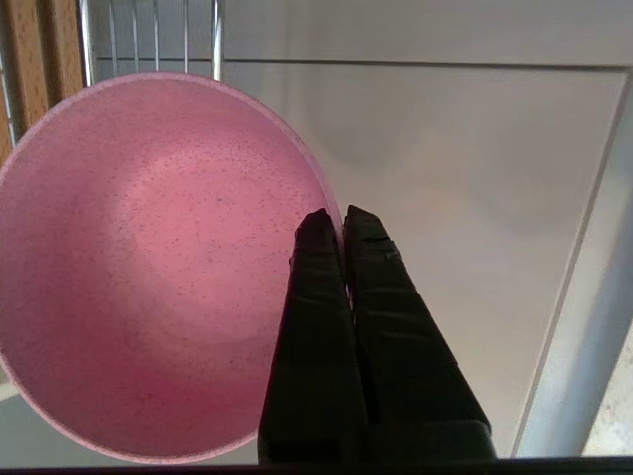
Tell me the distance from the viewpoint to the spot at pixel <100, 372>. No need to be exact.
15 centimetres
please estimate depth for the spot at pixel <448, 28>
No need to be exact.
25 centimetres
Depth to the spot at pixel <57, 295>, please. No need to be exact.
15 centimetres
